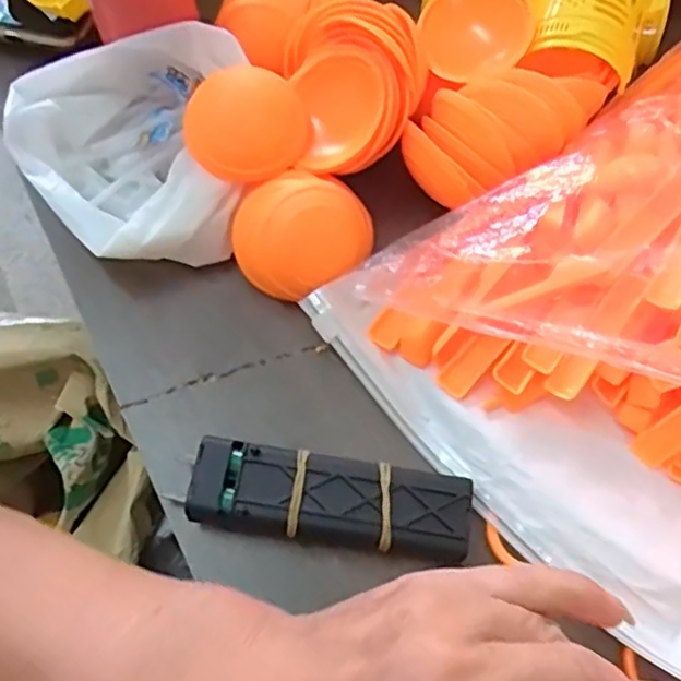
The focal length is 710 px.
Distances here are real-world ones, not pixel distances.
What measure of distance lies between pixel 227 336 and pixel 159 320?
3.2 cm

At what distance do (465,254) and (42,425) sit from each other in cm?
51.8

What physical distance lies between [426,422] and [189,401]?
104 mm

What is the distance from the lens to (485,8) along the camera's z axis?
32.8 cm

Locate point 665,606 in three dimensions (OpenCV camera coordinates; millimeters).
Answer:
(117, 96, 255)

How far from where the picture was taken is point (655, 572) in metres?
0.259

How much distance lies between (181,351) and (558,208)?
6.92 inches

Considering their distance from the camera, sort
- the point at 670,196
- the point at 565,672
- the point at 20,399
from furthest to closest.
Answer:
the point at 20,399
the point at 670,196
the point at 565,672

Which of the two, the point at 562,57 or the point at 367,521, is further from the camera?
the point at 562,57

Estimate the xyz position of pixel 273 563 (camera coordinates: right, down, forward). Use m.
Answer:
(-0.027, 0.090, 0.286)

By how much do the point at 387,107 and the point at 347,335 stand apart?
0.331 ft

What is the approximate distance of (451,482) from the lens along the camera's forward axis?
273 mm

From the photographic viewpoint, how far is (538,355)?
29.5 cm

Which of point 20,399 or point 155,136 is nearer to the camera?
point 155,136

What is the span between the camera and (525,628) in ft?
0.602

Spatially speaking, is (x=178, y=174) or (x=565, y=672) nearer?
(x=565, y=672)

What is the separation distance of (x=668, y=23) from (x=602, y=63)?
3.01 inches

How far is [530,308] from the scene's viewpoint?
29.7 cm

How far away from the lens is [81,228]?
316 mm

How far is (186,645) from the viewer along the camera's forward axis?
7.47 inches

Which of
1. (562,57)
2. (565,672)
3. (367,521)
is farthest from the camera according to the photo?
(562,57)

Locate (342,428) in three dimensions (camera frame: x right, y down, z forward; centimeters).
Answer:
(0.1, 3.8, 30.7)

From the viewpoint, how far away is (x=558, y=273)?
29.5cm
